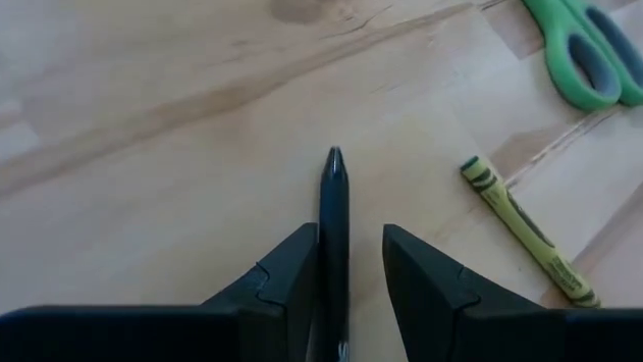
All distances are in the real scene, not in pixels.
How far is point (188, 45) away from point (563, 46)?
0.192 m

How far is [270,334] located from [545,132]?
16.9 centimetres

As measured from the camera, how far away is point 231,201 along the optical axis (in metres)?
0.105

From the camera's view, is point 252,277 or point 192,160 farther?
point 192,160

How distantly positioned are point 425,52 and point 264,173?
0.099 m

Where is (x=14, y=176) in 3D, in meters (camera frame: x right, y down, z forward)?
(-0.084, -0.001, 0.090)

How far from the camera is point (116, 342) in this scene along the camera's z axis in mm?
34

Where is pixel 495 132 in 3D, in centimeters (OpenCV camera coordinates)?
(8.0, -2.2, 15.0)

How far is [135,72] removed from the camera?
11.0cm

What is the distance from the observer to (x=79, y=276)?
87mm

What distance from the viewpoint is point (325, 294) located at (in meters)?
0.099

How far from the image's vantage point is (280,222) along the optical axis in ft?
0.351

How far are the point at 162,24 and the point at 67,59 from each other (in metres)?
0.033

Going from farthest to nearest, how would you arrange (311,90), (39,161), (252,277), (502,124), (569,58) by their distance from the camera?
(569,58) → (502,124) → (311,90) → (39,161) → (252,277)

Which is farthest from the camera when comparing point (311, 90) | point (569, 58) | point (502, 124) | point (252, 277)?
point (569, 58)

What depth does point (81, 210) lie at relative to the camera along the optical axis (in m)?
0.092

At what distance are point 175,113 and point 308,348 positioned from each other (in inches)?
3.36

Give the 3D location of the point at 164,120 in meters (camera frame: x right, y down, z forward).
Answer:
(-0.051, -0.020, 0.107)

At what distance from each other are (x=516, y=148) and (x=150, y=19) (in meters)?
0.160

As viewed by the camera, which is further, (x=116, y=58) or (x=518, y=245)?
(x=518, y=245)

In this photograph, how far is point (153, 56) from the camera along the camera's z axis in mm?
113

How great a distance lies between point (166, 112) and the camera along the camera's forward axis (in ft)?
0.355

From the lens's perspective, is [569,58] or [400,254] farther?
[569,58]
